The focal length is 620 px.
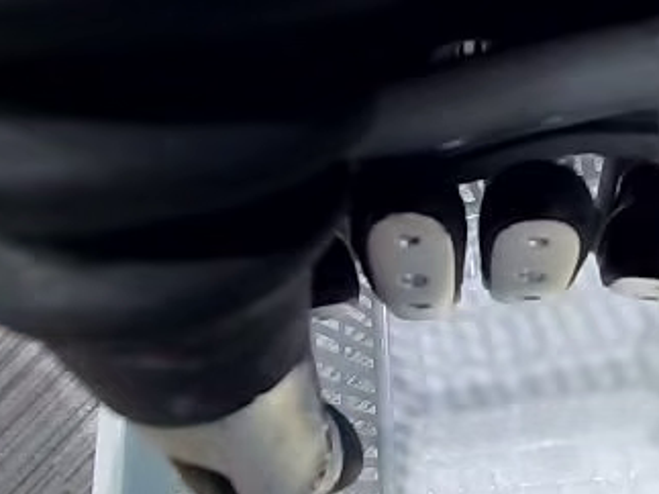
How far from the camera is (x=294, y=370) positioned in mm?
79

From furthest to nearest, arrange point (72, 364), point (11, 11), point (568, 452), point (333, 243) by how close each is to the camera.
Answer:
point (568, 452), point (333, 243), point (72, 364), point (11, 11)

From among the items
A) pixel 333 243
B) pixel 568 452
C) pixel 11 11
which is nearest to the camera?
pixel 11 11

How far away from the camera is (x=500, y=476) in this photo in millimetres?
328

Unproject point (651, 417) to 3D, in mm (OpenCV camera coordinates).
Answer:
(174, 91, 307)

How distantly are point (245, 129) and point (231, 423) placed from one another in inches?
1.50

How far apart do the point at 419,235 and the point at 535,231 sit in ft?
0.057

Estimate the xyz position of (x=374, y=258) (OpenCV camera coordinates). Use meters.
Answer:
(0.007, 0.002, 0.098)

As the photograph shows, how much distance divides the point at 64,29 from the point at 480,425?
1.093 feet

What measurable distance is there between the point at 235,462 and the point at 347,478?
0.122ft

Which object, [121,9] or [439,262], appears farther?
[439,262]

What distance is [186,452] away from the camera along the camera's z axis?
82mm

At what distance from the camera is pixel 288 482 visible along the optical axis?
91 mm

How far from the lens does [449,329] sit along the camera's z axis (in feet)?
1.221

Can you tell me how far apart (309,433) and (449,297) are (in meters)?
0.035

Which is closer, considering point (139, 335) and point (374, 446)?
point (139, 335)

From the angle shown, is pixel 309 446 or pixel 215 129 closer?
pixel 215 129

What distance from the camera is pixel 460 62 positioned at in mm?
77

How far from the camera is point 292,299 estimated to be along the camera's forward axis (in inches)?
2.81

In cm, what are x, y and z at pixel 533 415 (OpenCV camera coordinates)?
(11.7, 9.6, 33.4)

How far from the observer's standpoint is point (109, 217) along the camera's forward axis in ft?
0.194

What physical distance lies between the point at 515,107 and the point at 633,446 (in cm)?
29.6

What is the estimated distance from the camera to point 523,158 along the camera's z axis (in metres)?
0.086
